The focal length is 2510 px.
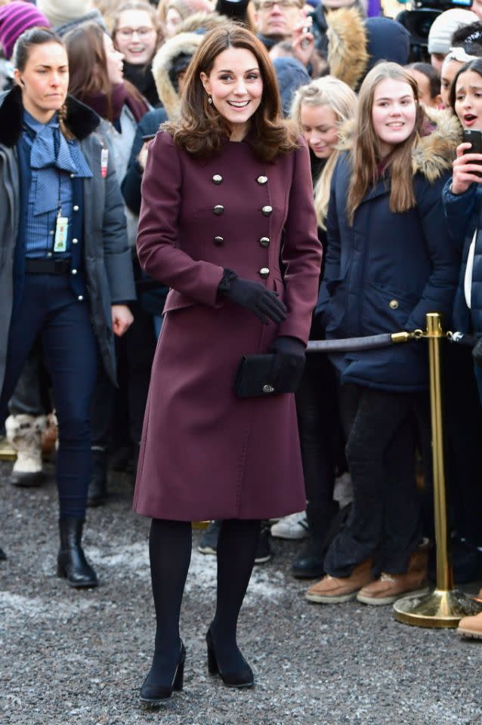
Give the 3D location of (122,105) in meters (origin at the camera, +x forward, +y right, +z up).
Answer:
(13.27, -0.63, 1.36)

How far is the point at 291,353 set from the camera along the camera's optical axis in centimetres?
819

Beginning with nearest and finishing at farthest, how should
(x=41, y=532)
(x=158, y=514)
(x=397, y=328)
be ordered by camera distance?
(x=158, y=514), (x=397, y=328), (x=41, y=532)

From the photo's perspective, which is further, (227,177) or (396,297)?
(396,297)

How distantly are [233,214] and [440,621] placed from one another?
7.53ft

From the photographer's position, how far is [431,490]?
1097cm

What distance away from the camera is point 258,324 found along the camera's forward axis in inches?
327

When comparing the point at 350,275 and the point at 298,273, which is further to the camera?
the point at 350,275

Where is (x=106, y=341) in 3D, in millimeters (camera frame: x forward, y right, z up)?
(11172, -597, 92)

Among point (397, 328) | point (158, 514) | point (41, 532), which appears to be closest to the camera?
point (158, 514)

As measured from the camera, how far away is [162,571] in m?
8.22

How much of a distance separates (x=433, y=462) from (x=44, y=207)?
206cm

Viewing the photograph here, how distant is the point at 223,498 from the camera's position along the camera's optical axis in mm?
8203

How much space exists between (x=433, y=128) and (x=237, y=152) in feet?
8.01

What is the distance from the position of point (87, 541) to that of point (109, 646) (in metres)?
2.85

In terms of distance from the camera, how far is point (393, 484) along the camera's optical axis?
34.7 ft

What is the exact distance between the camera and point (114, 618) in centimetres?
1016

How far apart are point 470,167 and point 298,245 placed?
1048 mm

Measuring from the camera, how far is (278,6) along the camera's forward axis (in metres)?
14.3

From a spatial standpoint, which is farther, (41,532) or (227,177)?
(41,532)

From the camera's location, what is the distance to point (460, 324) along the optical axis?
32.4 ft

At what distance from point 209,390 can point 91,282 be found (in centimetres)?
287

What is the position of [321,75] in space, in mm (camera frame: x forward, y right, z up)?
(14195, 455, 1625)
